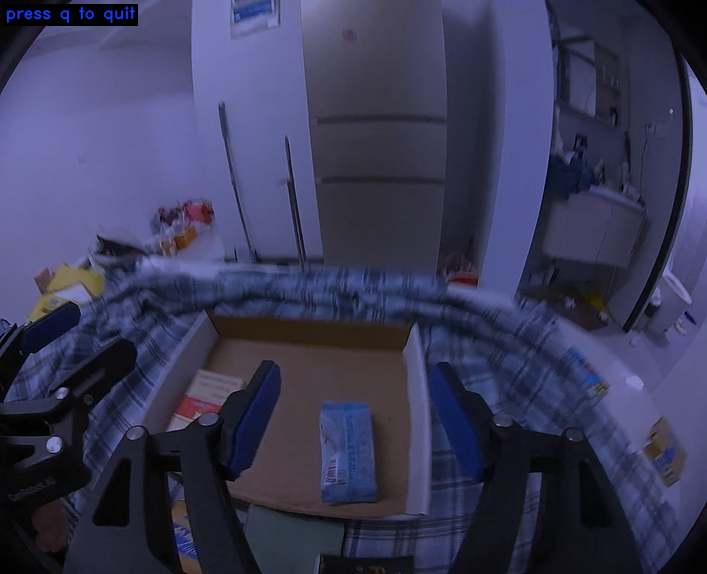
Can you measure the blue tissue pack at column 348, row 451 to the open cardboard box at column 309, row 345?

142 millimeters

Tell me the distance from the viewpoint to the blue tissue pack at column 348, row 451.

178 millimeters

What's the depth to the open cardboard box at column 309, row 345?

299 millimeters

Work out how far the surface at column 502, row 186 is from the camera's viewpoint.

976 millimeters

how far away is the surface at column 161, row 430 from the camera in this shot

191 millimeters

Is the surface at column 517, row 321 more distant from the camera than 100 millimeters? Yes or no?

Yes

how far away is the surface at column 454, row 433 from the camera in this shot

81 millimeters

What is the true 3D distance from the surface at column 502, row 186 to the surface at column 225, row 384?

1203 millimeters

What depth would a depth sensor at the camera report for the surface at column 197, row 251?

2244 millimeters

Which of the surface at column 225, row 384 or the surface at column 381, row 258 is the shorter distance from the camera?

The surface at column 225, row 384

